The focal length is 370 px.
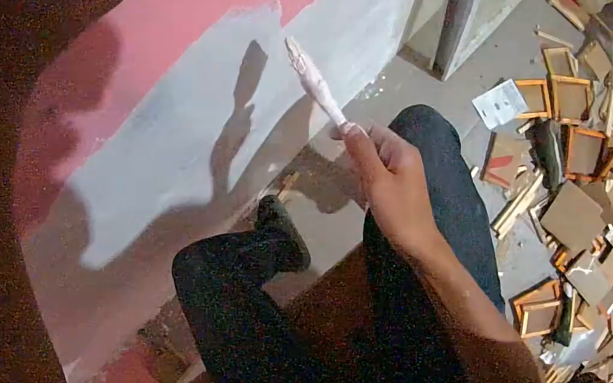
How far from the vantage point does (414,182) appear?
0.964ft

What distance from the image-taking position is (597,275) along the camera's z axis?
112.7cm

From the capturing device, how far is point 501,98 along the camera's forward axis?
1.191 meters

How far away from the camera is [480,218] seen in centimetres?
45.5

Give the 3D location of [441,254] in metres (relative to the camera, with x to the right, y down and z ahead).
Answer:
(0.114, 0.052, 0.293)

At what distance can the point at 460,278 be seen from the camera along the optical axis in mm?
297

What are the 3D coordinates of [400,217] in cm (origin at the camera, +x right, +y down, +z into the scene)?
(7.5, 2.0, 28.4)

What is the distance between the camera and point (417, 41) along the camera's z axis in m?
1.099

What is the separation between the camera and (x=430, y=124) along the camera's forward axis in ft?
1.575

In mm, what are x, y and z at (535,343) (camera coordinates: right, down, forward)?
(985, 624, 1238)

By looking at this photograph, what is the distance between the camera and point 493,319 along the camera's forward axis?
0.304m

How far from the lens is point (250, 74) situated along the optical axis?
0.412 m
